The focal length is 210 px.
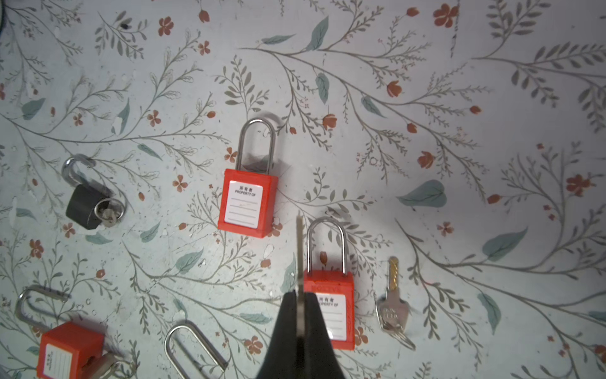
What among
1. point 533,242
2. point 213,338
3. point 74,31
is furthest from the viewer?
point 74,31

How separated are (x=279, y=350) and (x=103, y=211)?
22.6 centimetres

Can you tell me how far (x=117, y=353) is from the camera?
0.203 metres

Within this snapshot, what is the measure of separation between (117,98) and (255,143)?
146mm

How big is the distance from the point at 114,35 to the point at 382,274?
1.038 feet

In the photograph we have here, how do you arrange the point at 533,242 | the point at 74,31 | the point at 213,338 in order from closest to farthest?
1. the point at 533,242
2. the point at 213,338
3. the point at 74,31

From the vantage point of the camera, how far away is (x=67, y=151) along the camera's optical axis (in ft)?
0.699

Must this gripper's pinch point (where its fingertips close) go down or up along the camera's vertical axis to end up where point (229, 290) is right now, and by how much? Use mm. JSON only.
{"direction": "down", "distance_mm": 37}

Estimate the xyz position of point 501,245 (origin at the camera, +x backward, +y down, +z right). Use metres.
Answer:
(-0.151, 0.042, 0.143)

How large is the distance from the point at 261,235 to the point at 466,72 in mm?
188

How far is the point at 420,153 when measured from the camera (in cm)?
16.0

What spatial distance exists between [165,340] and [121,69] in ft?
0.790

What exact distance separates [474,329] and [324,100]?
0.641 feet

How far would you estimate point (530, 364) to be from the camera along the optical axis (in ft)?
0.487

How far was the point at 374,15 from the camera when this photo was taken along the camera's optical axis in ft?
0.542

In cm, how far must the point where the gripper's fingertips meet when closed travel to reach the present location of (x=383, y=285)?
9.9

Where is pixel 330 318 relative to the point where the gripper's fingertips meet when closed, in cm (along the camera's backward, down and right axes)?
(-5.7, 4.0, 2.2)

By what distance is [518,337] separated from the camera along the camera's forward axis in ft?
0.491

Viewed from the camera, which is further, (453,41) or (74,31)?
(74,31)

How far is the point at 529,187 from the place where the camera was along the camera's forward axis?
5.85 inches

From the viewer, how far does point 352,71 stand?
16.8 cm

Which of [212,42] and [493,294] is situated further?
[212,42]

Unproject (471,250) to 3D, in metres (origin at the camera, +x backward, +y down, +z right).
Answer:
(-0.154, 0.046, 0.124)

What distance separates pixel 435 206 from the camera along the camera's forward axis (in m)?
0.158

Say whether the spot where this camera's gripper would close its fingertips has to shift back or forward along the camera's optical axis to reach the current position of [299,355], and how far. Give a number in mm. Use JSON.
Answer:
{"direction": "back", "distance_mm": 27}

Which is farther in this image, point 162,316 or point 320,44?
point 162,316

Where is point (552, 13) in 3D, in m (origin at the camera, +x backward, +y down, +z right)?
(-0.146, -0.110, 0.174)
